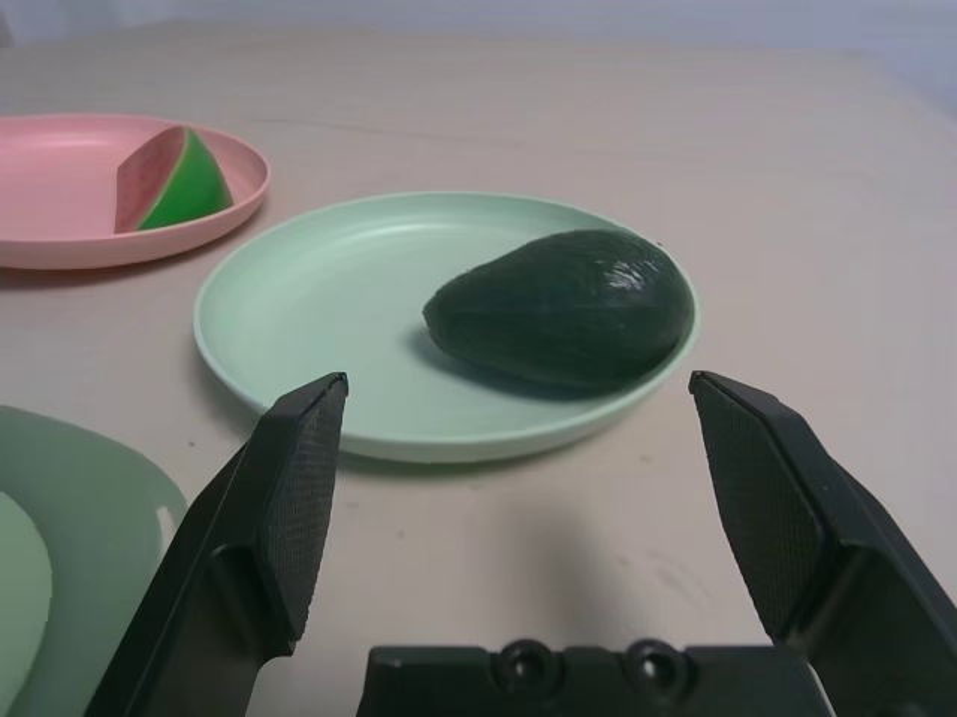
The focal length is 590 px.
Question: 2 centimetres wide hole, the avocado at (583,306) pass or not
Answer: no

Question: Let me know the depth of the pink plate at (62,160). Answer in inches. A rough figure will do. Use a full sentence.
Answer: The pink plate at (62,160) is at a depth of 14 inches.

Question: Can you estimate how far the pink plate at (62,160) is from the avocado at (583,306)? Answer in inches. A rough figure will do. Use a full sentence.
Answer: The Euclidean distance from the avocado at (583,306) to the pink plate at (62,160) measures 14 inches.

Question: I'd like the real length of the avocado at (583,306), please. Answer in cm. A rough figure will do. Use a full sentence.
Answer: The object referred to as the avocado at (583,306) is roughly 9 centimetres long.

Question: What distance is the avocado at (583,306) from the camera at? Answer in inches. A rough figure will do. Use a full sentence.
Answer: The distance between the lens and the avocado at (583,306) is 7 inches.

